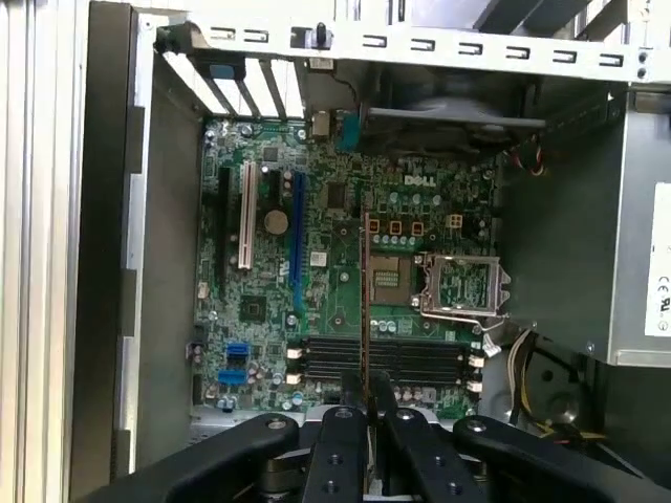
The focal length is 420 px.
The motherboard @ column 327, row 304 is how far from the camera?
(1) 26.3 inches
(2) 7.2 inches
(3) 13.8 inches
3
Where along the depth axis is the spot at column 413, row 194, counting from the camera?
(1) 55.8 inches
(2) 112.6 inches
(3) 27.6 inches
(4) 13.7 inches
4
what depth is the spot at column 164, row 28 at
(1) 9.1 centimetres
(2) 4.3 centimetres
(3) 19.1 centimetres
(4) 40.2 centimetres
3
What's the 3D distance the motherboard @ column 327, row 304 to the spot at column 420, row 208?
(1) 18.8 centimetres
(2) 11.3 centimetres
2
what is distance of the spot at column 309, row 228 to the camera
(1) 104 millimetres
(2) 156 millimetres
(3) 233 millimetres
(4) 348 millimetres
4
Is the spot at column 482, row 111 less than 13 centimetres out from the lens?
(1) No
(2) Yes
1
